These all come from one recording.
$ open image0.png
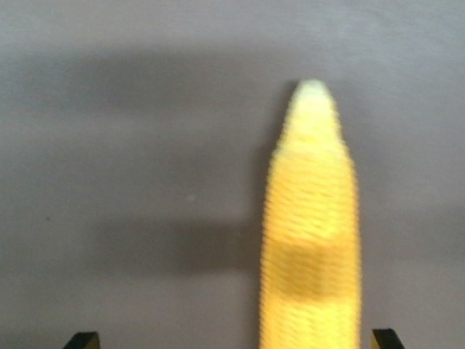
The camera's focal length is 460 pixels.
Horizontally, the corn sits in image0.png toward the right.
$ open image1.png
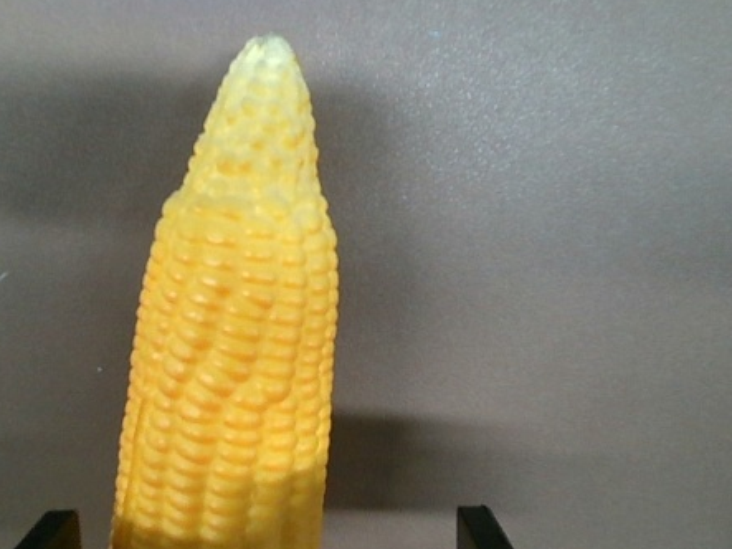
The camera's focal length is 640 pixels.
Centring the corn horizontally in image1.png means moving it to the right.
